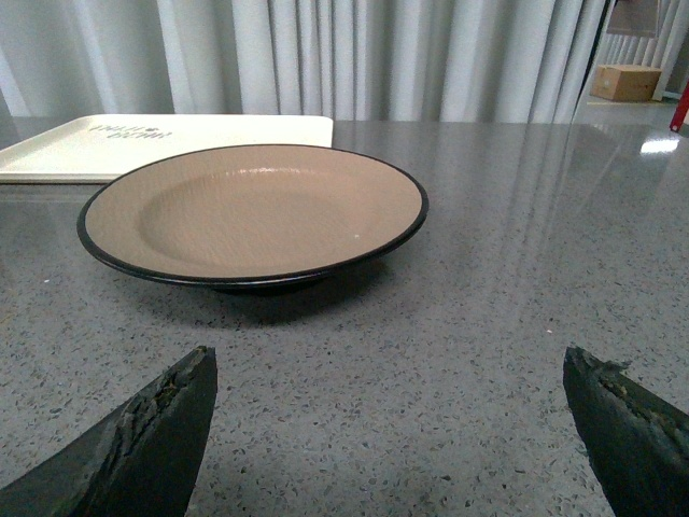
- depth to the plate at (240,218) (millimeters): 326
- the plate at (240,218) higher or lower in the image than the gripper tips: higher
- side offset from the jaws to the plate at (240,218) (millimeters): 88 to the left
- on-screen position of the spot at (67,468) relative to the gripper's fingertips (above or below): below
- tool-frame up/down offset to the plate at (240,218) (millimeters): 63 down
